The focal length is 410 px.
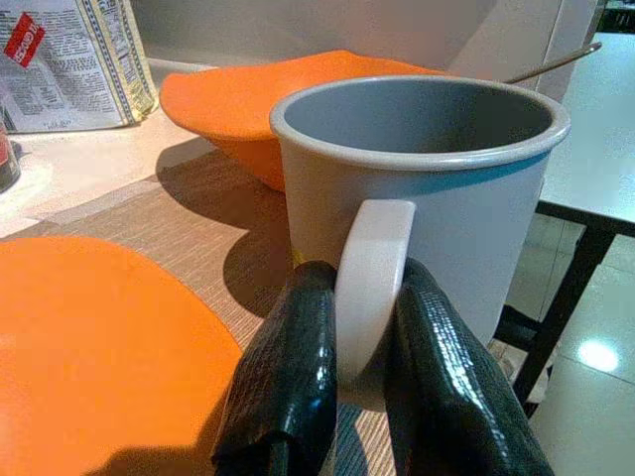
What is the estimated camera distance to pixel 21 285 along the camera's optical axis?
158 millimetres

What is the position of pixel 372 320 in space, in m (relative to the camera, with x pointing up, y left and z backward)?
(-0.016, -0.009, -0.076)

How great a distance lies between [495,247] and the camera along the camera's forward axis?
4.46 inches

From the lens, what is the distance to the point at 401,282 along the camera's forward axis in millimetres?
78

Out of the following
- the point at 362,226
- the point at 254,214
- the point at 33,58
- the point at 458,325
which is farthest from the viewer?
the point at 33,58

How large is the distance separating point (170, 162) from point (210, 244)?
124 mm

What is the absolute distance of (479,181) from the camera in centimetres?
9.5

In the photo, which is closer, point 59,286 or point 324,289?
point 324,289

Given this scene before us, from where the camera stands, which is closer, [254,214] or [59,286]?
[59,286]

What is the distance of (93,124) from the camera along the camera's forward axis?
0.36 m

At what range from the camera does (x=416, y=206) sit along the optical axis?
0.10 m

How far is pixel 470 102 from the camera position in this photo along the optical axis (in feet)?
0.50

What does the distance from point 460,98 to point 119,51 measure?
1.047ft

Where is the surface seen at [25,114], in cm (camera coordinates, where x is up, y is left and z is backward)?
(10.4, 25.4, -34.2)

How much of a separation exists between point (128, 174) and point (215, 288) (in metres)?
0.16

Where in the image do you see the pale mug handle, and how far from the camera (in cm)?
[370,289], 7.7 cm

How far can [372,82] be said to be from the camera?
160 millimetres
